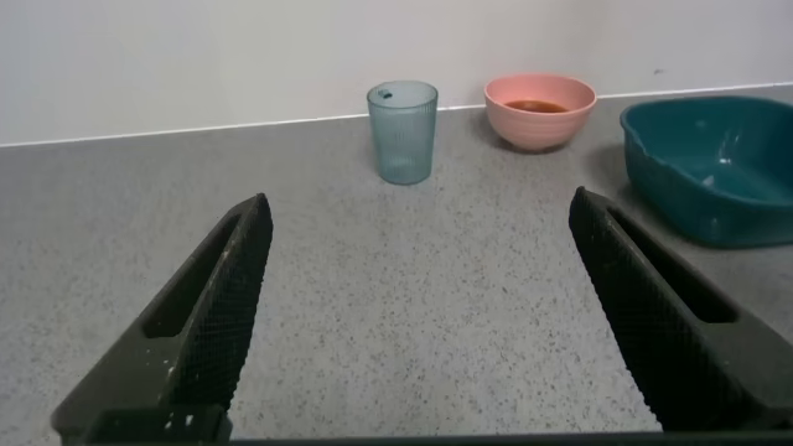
| the cup length estimate | 0.13m. |
| measured distance the bowl at [540, 120] to the cup at [403, 131] | 0.18m. |
| depth to the cup | 0.46m. |
| required jaw opening for the cup | 0.07m. |
